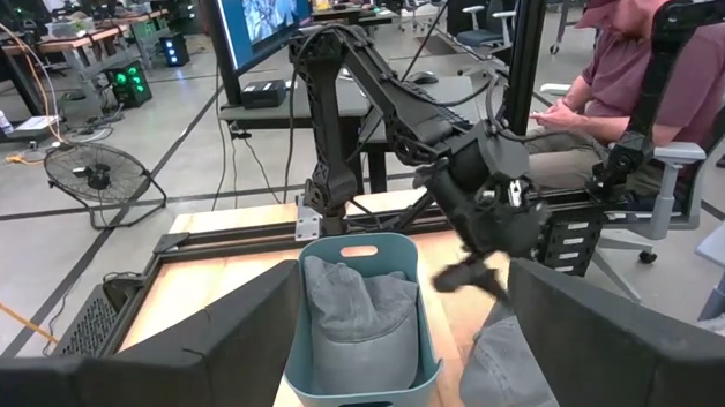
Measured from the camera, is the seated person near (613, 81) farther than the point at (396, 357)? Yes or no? Yes.
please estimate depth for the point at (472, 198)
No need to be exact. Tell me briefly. 45 cm from the camera.
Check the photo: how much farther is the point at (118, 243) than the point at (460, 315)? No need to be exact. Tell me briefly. Looks like 175 cm.
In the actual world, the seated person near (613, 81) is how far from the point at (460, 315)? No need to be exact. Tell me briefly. 118 cm or so.
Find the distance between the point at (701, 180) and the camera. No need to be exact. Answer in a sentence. It's 124 cm away.
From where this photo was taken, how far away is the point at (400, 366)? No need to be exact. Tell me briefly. 50 cm.
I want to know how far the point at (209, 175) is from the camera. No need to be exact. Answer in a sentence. The camera is 306 cm from the point at (209, 175).
